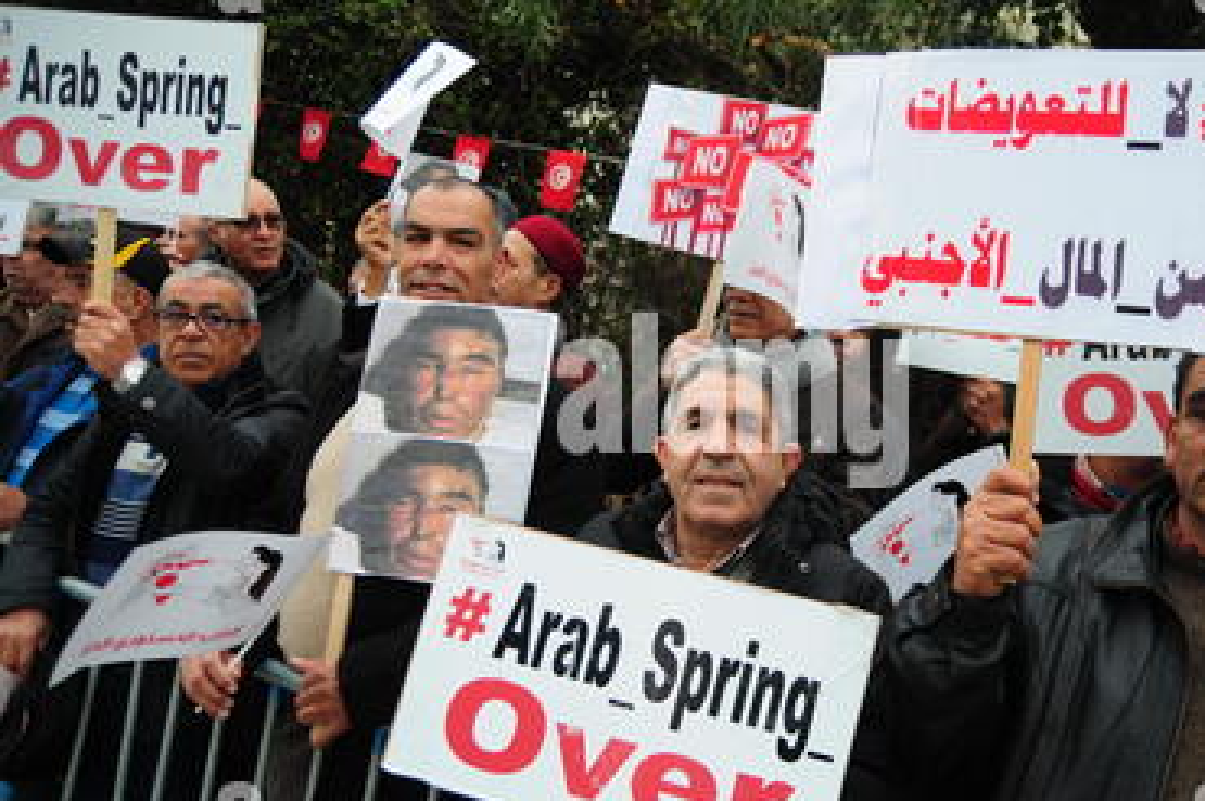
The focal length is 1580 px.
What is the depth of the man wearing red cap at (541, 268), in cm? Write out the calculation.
Edge pixels: (541, 214), (541, 309)
Actual size: about 29.3 cm
Apparent size = 309 - 214 = 95 px
Distance = focal length * actual size / apparent size = 1580 * 29.3 / 95 = 487.3 cm
